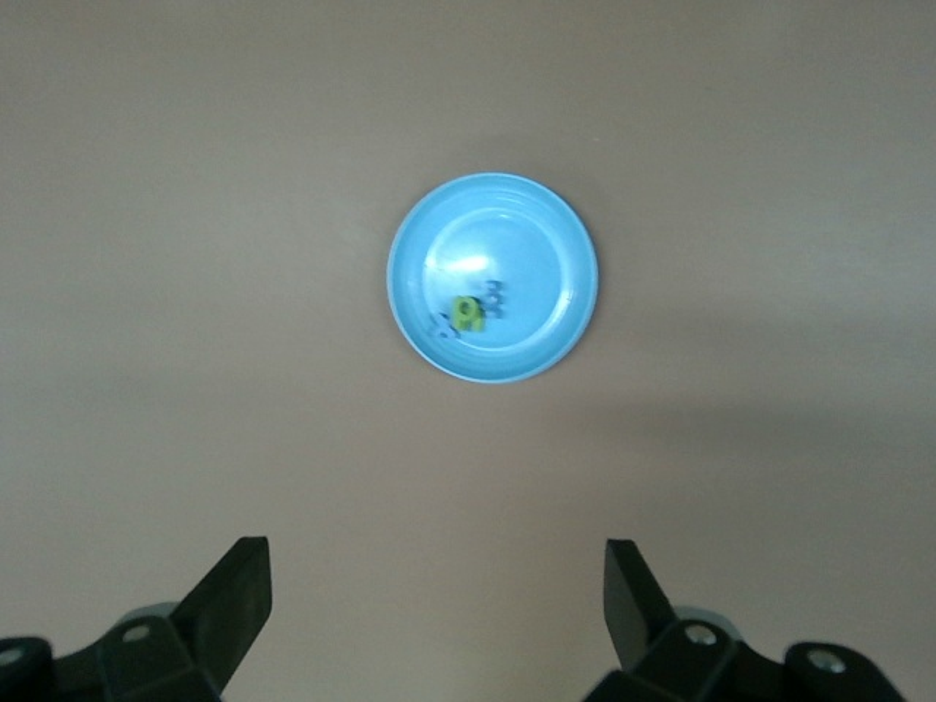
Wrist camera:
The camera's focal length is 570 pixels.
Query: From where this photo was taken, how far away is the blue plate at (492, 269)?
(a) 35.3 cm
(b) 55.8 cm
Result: (b)
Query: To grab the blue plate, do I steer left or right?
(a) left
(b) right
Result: (b)
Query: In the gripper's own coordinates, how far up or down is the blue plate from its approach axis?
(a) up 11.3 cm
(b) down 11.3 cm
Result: (a)
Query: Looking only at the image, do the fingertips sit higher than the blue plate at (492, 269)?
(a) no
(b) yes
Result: (a)
